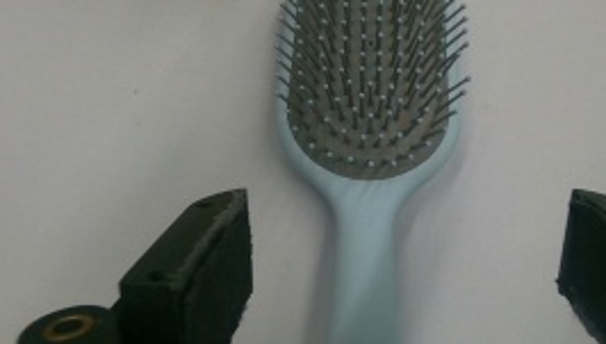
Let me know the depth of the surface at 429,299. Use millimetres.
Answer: 179 millimetres
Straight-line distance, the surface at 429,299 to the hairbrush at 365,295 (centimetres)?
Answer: 2.9 centimetres
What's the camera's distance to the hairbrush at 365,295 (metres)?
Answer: 0.167 metres
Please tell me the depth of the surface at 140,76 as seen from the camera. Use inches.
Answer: 9.0 inches
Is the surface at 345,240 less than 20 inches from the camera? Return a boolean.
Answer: True
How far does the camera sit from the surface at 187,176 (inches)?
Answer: 8.2 inches
